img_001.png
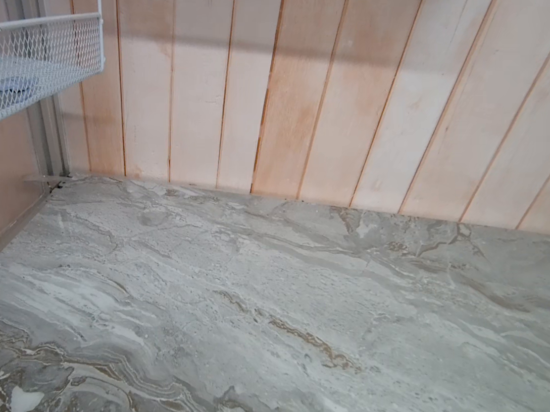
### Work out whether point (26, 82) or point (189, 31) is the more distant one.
point (189, 31)

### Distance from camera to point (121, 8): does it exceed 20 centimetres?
yes

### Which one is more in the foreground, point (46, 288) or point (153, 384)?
point (153, 384)

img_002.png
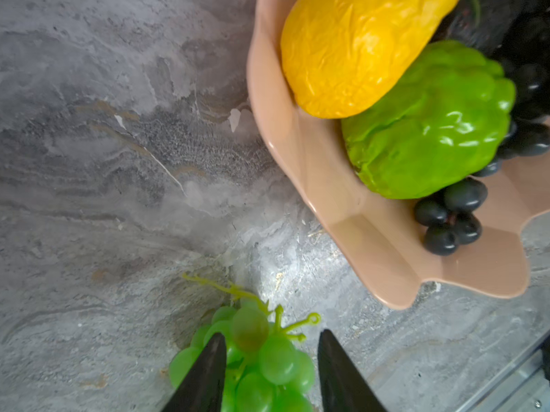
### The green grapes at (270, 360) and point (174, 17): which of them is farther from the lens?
point (174, 17)

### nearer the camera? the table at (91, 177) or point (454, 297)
table at (91, 177)

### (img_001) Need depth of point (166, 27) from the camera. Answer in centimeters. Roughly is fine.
41

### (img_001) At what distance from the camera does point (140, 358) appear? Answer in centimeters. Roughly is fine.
22

